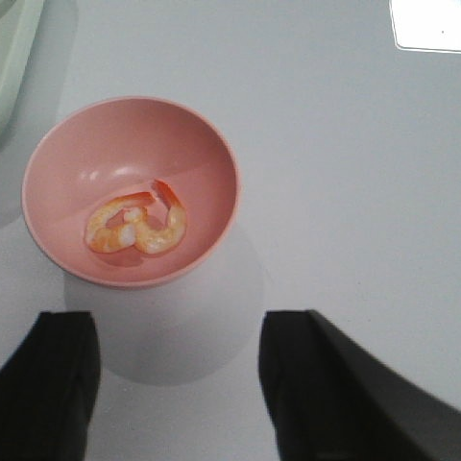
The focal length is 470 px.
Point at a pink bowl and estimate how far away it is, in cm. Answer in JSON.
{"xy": [104, 154], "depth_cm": 33.9}
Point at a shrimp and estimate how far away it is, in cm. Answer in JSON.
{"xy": [104, 239], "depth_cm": 32.1}
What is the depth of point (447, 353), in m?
0.305
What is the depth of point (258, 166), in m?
0.368
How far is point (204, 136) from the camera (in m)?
0.318
